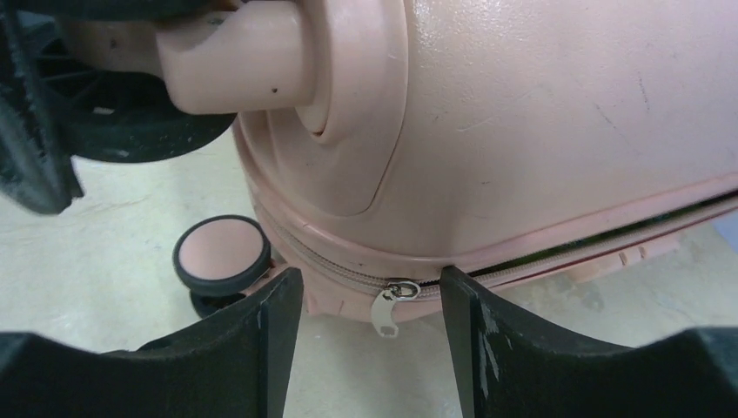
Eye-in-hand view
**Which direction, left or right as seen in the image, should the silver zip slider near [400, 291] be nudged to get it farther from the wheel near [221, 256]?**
right

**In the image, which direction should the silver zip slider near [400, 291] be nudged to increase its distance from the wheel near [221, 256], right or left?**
right

